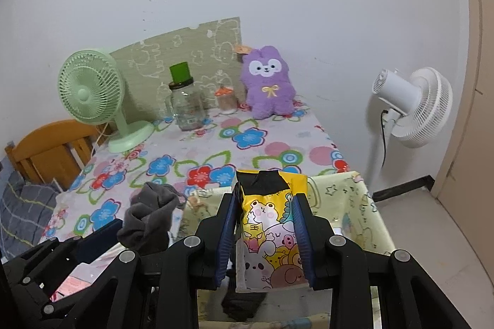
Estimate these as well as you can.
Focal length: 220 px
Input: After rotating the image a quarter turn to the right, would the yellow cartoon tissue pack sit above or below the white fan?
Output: above
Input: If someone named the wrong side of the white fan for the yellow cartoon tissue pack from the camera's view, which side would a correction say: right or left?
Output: left
